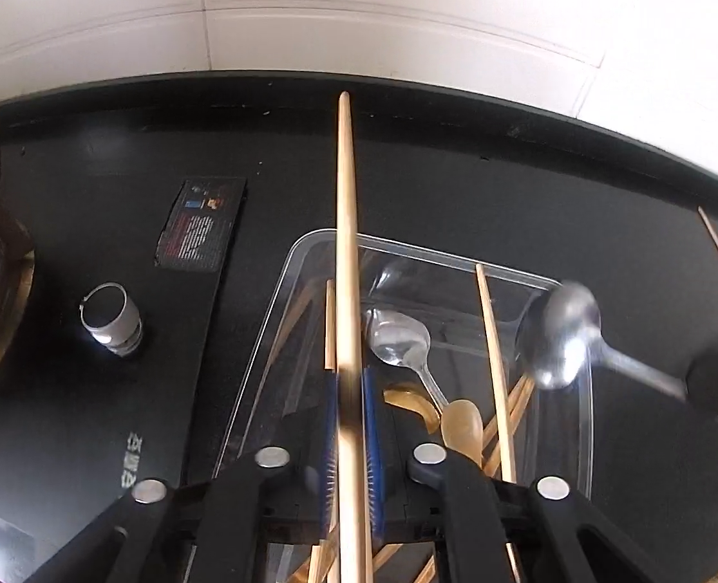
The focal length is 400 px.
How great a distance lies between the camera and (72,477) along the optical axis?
0.626 feet

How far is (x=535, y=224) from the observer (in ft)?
1.178

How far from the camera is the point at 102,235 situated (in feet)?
0.984

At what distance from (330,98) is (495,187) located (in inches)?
8.06

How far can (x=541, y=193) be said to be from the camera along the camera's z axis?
38.7 centimetres

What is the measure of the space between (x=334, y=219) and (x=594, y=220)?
28.5 centimetres

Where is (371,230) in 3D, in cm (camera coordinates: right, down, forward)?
(1.1, -5.2, 33.1)

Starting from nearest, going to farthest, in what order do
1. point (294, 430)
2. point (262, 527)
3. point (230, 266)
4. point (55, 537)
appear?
point (262, 527) < point (294, 430) < point (55, 537) < point (230, 266)

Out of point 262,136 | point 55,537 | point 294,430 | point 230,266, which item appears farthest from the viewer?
point 262,136

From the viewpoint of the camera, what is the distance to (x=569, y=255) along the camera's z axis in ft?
1.119

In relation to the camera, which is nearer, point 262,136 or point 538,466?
point 538,466

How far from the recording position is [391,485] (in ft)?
0.249

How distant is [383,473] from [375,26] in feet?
1.354

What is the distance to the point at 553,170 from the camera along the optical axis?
417 millimetres

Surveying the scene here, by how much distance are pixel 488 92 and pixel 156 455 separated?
0.476 metres

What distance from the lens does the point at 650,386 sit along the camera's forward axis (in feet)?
0.887

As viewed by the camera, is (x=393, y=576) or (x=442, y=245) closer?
(x=393, y=576)

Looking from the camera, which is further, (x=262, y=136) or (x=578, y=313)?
(x=262, y=136)

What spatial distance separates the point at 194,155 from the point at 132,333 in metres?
0.214

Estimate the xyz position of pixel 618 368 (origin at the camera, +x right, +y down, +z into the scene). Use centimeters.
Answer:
(22.0, 6.6, 27.9)

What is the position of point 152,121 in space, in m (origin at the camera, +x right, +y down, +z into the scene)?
(-0.247, -0.205, 0.399)

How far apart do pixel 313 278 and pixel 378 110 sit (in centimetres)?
25.1

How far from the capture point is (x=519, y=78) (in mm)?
381
